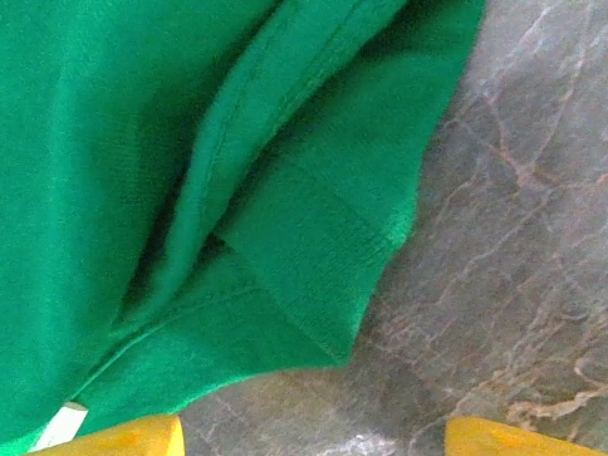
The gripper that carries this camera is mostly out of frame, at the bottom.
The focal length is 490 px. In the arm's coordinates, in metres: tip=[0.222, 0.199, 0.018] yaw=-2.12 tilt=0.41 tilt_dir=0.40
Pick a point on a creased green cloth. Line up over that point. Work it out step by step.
Creased green cloth: at (162, 148)
Going straight down, the gripper lands at: (322, 422)
Offset right in the picture ≈ -0.027 m
Offset up in the picture ≈ 0.054 m
Picture right, in the arm's axes = (cos(yaw), sin(yaw)) = (cos(-2.12), sin(-2.12)) = (-0.522, -0.853)
Picture up, in the arm's axes = (-sin(yaw), cos(yaw)) = (0.853, -0.522)
Move = offset right * picture right + offset up * picture up = -0.027 * (-0.522, -0.853) + 0.054 * (0.853, -0.522) = (0.060, -0.005) m
Goal = tip + move = (0.222, 0.199) + (0.060, -0.005) = (0.282, 0.194) m
Distance to move = sqrt(0.060^2 + (-0.005)^2) = 0.060 m
Lined up before moving (within 0.02 m)? 0.060 >= 0.02, so no
